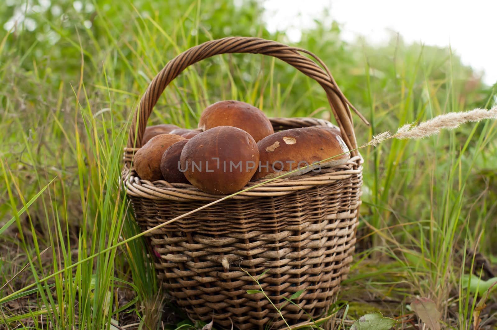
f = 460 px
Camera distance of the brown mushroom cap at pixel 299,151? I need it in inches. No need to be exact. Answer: 22 inches
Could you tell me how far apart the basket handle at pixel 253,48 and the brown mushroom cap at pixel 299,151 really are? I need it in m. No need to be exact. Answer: 0.15 metres
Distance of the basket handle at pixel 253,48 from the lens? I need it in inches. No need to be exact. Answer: 24 inches
